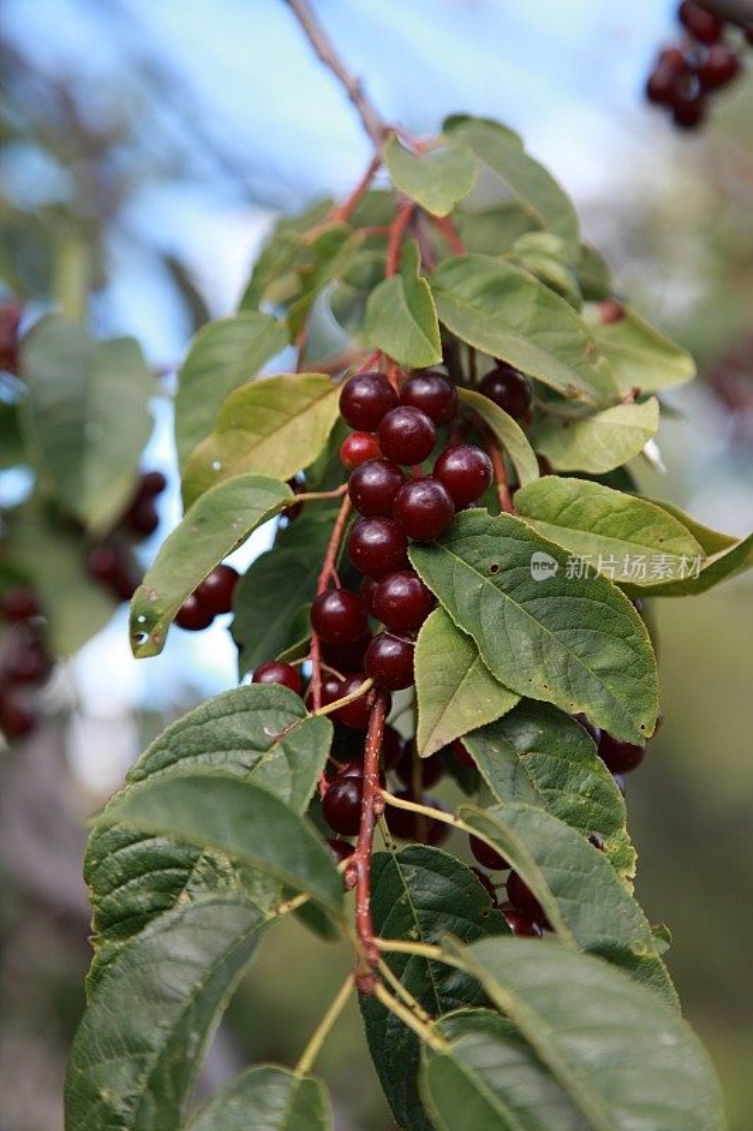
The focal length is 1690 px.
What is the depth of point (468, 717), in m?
0.242
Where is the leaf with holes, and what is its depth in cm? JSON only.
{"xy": [543, 621], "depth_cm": 25.1}
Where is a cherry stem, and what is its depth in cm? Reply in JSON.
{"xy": [366, 841], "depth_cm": 23.5}
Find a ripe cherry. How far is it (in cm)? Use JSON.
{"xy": [344, 802], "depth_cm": 24.5}
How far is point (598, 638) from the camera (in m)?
0.249
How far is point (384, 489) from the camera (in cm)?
26.0
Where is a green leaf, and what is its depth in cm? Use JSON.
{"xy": [184, 868], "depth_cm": 23.7}
